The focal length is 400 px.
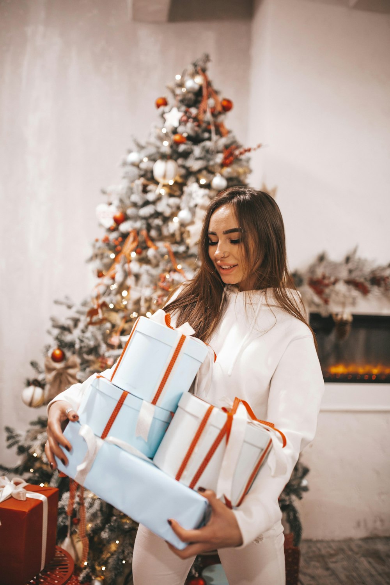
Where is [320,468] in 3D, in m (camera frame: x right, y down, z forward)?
(0.83, 1.17, 2.62)

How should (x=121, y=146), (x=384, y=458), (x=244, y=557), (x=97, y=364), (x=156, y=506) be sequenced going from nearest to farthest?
(x=156, y=506) → (x=244, y=557) → (x=97, y=364) → (x=384, y=458) → (x=121, y=146)

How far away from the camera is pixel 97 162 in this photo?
316 cm

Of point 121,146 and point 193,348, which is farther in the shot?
point 121,146

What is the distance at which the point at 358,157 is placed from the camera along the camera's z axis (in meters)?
2.78

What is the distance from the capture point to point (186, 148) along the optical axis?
86.8 inches

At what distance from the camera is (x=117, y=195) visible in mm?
2467

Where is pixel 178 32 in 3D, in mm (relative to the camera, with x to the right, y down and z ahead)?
(-135, -2124, 3230)

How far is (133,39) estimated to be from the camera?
10.4 ft

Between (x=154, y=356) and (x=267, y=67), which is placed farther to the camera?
(x=267, y=67)

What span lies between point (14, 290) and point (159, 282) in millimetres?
1499

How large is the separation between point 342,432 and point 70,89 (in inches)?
127

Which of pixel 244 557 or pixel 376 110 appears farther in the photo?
pixel 376 110

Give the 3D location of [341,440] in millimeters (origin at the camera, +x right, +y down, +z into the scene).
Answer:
(976, 986, 2627)

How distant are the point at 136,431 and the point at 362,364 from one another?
2.20 metres

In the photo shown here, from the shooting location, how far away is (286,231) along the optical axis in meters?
2.69

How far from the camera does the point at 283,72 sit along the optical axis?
279cm

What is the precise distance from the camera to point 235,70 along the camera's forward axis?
3.32 m

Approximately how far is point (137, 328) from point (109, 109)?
2.69 m

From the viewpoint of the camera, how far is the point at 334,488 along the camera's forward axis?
8.63 ft

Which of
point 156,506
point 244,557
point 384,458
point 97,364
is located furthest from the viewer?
point 384,458

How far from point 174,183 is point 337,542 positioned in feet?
8.34

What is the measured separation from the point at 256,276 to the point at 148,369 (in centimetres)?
53
